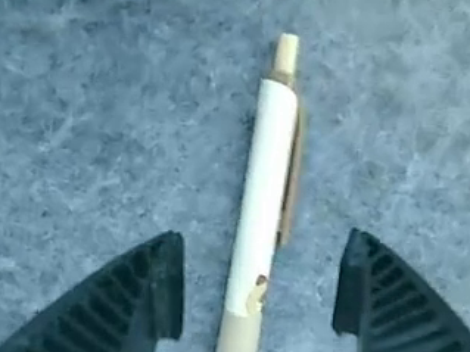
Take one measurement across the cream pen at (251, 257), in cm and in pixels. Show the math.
True span: about 1.2 cm
Edge pixels: (231, 254), (273, 261)
Apparent span = sqrt((273 - 231)^2 + (261 - 254)^2) = 43 px
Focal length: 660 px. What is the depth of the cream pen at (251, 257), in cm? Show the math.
Depth = focal length * true span / apparent span = 660 * 1.2 / 43 = 18.4 cm
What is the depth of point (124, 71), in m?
0.18
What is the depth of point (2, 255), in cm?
18.5
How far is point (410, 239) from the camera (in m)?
0.19
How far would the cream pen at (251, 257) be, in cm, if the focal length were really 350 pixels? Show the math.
Depth = focal length * true span / apparent span = 350 * 1.2 / 43 = 9.8 cm
